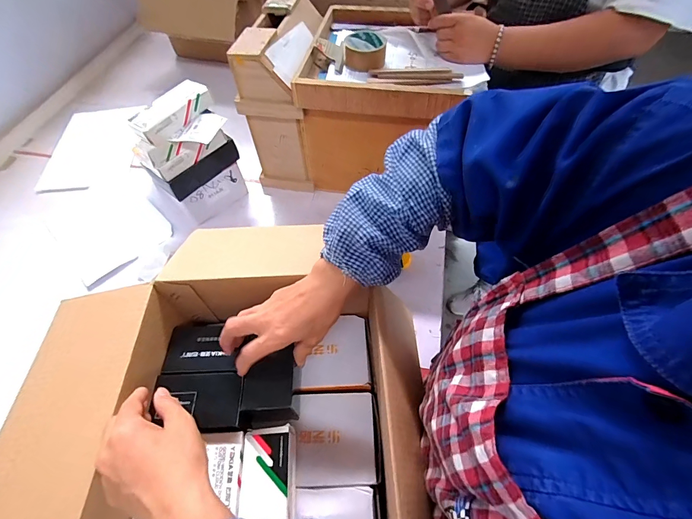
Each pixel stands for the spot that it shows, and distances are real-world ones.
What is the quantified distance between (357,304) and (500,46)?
1.807 feet

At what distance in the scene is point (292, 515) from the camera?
1.110 ft

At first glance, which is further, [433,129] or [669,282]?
[433,129]

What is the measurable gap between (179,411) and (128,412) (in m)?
0.04

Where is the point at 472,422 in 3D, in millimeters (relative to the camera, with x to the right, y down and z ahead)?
(79, 103, 215)

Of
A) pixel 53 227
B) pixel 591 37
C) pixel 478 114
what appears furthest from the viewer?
pixel 53 227

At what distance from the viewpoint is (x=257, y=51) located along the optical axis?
1.983 ft

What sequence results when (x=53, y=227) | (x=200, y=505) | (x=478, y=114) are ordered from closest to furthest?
(x=200, y=505) < (x=478, y=114) < (x=53, y=227)

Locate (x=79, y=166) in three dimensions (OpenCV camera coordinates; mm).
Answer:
(-713, -249, 916)

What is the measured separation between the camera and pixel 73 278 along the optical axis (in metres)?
0.74

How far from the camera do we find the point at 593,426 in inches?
7.02

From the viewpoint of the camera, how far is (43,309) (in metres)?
0.72

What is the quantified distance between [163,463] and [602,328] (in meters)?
0.32

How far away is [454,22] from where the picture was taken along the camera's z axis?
629 mm

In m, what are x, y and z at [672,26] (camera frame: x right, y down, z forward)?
(0.531, -0.379, 0.557)

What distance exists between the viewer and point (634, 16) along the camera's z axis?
1.790 ft

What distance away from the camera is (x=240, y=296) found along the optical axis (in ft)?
1.40

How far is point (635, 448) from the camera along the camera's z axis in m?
0.16

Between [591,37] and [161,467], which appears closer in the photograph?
[161,467]

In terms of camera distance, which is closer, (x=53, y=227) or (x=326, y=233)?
(x=326, y=233)

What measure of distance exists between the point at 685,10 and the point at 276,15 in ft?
2.33

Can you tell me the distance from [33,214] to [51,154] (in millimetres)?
225

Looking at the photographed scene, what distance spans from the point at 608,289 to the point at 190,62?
1.38 m
